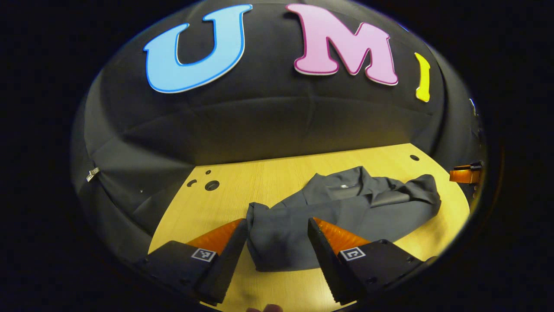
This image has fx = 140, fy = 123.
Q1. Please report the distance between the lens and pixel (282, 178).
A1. 0.415 m

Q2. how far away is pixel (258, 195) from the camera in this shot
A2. 0.364 m

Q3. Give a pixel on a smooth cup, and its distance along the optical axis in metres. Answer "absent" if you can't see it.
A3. absent

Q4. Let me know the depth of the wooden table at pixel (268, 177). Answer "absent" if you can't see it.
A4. 0.425 m

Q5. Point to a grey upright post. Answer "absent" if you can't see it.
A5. absent

